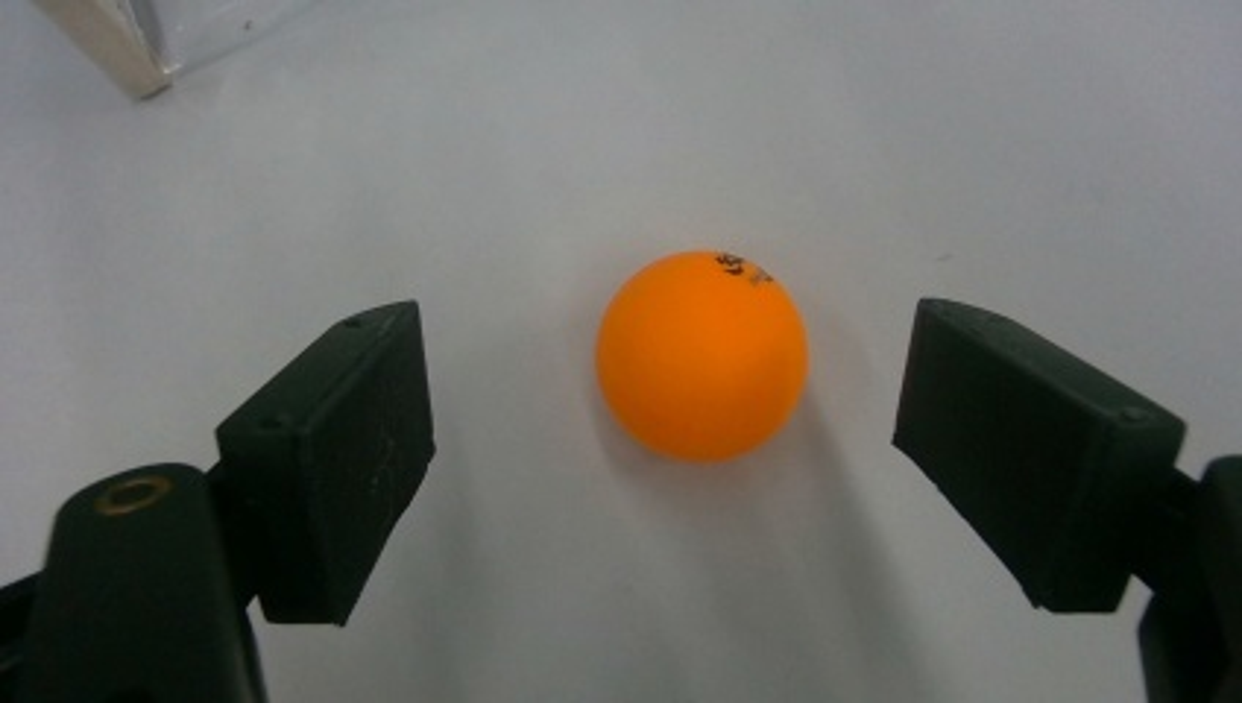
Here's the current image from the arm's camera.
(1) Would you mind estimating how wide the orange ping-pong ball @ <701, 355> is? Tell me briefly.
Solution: Around 3.8cm across.
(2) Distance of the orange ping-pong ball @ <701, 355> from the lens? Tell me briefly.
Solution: Depth: 10.7cm.
